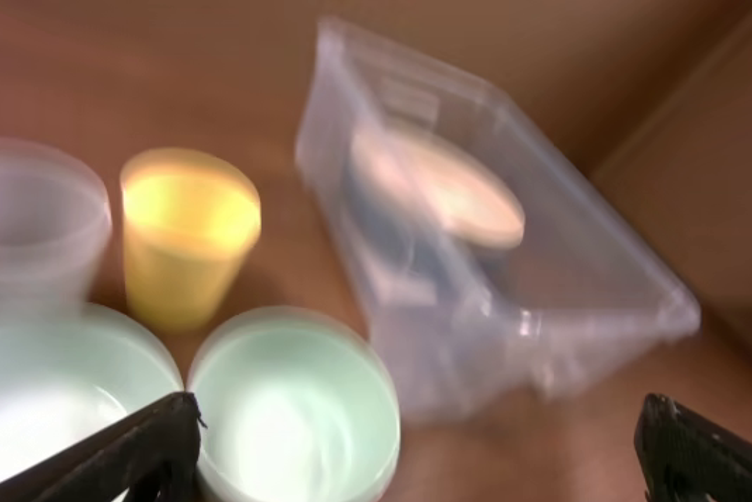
What is the remaining forward travel for the fingers to reach the green bowl seen at (288, 381)? Roughly is fine. Say it as you would aloud. Answer: Sixteen centimetres
How far do I shift left or right to line up with the green bowl seen at (288, 381)? Roughly is fine. Say it as you would aloud. Answer: Left by nine centimetres
